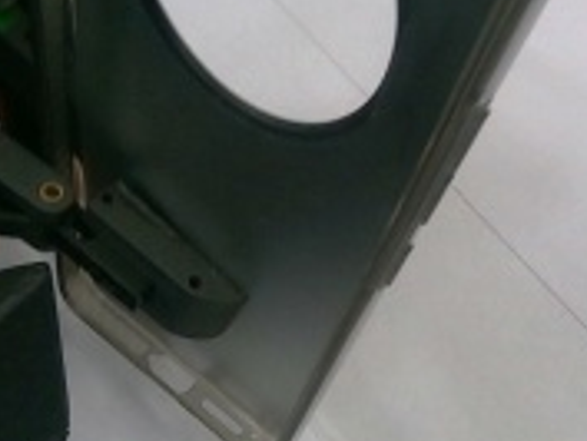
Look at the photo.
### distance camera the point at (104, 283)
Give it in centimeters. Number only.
16.5

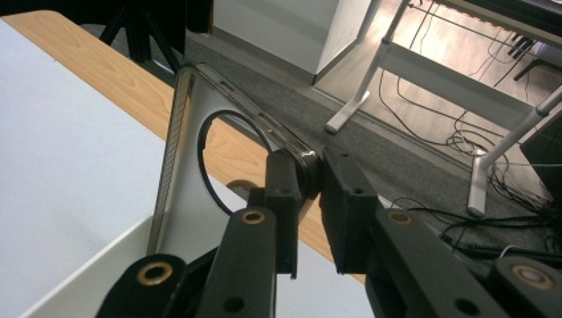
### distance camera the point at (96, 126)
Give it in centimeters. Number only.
35.3

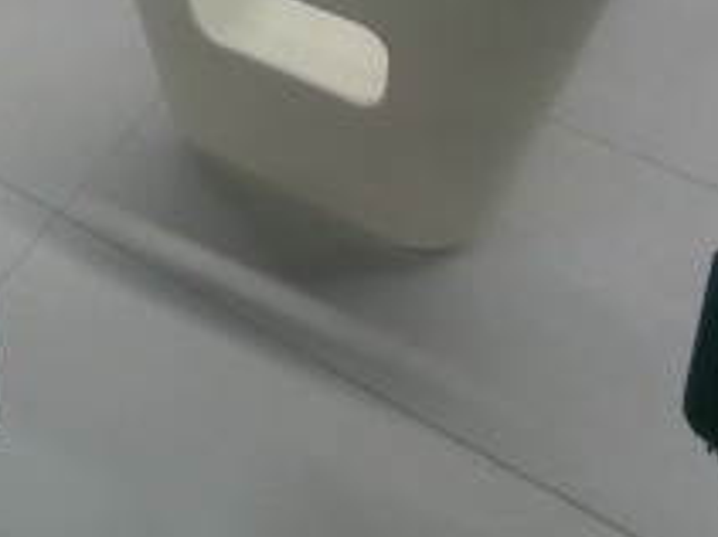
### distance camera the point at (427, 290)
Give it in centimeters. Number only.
18.2

